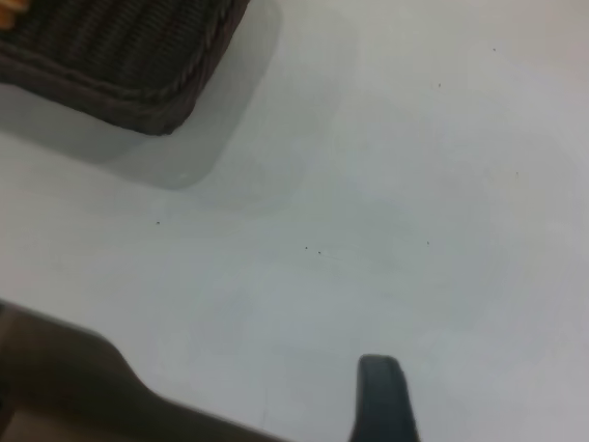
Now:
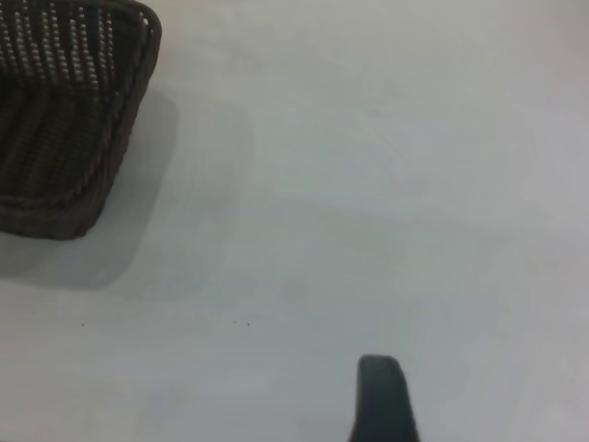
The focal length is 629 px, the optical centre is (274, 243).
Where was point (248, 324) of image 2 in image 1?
[320, 252]
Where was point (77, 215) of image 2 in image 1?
[169, 113]
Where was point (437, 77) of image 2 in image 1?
[571, 19]
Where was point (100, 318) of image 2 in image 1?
[175, 219]
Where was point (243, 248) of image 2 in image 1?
[327, 173]
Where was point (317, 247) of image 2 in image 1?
[405, 185]
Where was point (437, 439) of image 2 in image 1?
[493, 402]
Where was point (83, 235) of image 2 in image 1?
[170, 133]
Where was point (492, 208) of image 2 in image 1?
out of view
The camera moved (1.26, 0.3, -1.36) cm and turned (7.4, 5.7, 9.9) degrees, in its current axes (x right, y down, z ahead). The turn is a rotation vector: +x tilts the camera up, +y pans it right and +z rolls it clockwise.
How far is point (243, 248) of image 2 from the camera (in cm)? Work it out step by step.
Match in image 1: (327, 173)
Lens distortion: small
With the camera's turn undone = (327, 173) rotated by (-7.4, -5.7, -9.9) degrees = (259, 252)
Parallax in x = 259 - 243 = 16 px
Pixels from centre = 259 - 274 = -15 px
Depth = (focal length × move right - pixels from centre × move ahead) / parallax = (629 × 1.26 - (-15) × (-1.36)) / 16 = (792.54 - 20.4) / 16 = 772.14 / 16 = 48.3 cm
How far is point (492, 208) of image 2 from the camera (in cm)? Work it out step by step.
Match in image 1: out of view, so can't triangulate
Estimated depth ≈ 51.8 cm
